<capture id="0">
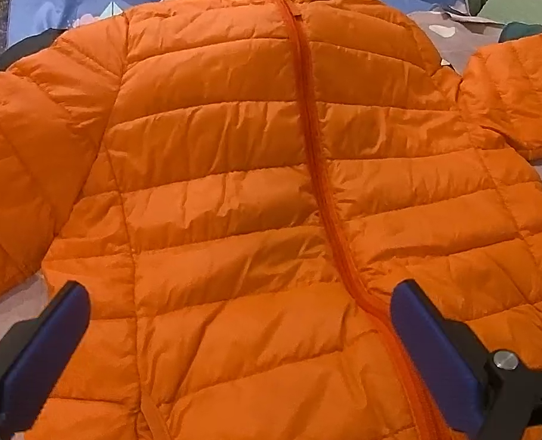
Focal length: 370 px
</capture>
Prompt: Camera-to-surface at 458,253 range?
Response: 223 mm

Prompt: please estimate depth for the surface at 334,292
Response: 209 mm

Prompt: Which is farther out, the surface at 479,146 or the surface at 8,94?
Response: the surface at 479,146

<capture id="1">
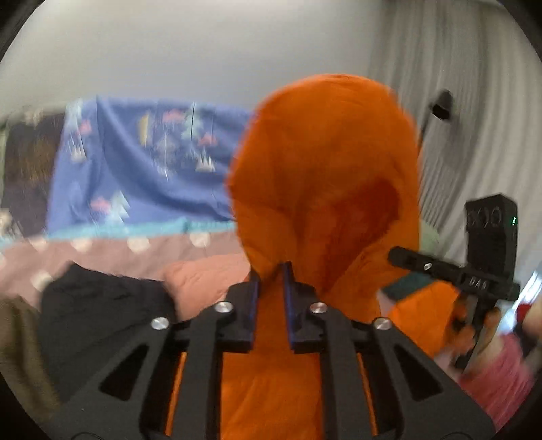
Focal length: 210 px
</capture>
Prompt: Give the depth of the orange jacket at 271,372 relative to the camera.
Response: 117 mm

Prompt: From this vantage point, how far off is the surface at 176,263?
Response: 320 mm

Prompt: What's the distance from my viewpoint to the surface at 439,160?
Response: 852 mm

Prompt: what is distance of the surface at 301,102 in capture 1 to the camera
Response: 101 mm

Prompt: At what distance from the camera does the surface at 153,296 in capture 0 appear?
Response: 200 mm

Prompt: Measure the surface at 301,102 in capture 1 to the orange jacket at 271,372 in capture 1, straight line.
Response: 175 mm

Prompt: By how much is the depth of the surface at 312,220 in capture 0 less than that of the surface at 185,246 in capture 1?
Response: 319 mm

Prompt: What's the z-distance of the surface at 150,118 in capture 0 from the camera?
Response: 259 mm

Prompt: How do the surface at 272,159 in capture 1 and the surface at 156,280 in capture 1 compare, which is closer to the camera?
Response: the surface at 272,159 in capture 1

